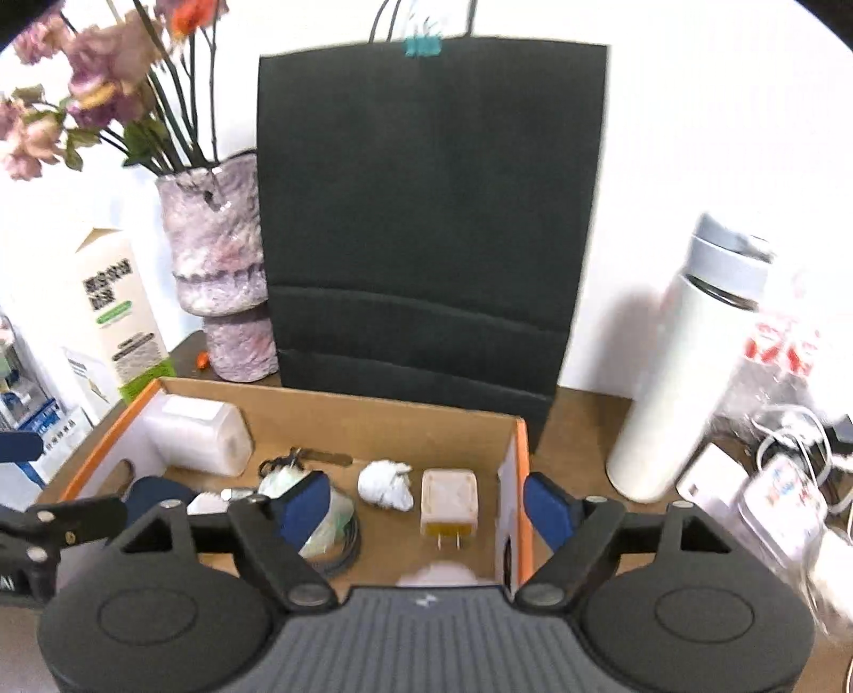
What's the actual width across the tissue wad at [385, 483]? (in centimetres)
Around 4.0 cm across.
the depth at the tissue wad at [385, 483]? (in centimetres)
That's 28.6 cm.
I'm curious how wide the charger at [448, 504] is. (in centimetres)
Close to 3.9 cm.
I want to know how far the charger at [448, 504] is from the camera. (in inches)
It's about 10.3 in away.
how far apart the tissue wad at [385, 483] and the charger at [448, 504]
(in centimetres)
Somewhere around 5.1 cm.
